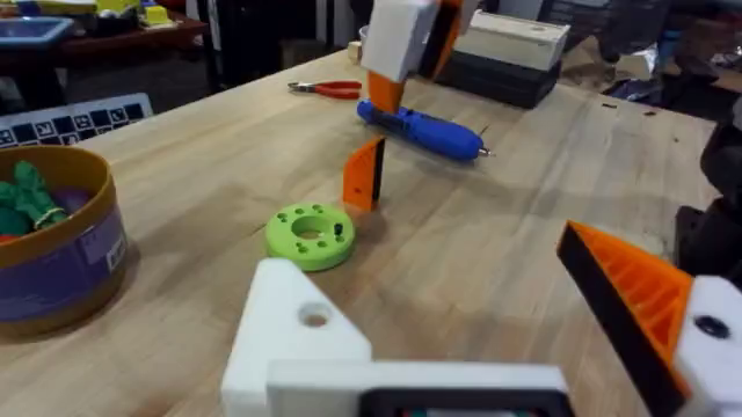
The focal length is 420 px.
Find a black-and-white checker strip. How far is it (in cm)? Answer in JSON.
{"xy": [65, 125], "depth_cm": 136.1}
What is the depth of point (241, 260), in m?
0.407
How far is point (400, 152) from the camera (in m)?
0.603
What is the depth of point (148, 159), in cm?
54.7
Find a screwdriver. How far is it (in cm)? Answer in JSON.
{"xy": [436, 133], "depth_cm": 58.3}
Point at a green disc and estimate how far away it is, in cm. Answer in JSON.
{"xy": [310, 232], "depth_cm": 44.0}
